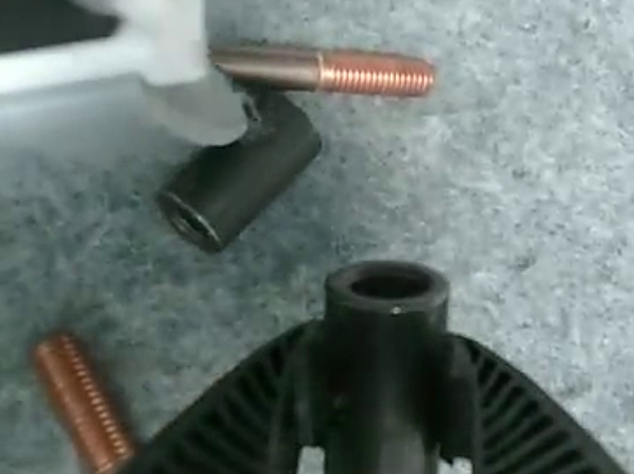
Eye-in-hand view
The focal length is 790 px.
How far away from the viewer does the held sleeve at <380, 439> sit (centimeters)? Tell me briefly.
Somewhere near 11.8cm.

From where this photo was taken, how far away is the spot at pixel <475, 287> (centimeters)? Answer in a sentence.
The spot at pixel <475, 287> sits about 18.4cm away.

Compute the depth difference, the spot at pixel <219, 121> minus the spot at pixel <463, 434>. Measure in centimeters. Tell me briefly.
About 3.0cm further away.

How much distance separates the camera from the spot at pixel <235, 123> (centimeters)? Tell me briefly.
Roughly 15.2cm from the viewpoint.

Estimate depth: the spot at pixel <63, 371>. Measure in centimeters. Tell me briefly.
Maybe 15.8cm.

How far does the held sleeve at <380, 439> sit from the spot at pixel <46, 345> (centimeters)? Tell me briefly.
Looks like 7.3cm.

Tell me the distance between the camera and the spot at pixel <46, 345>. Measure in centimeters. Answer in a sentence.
It's roughly 15.9cm from the lens.

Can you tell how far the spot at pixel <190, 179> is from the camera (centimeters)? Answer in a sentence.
The spot at pixel <190, 179> sits about 16.5cm away.

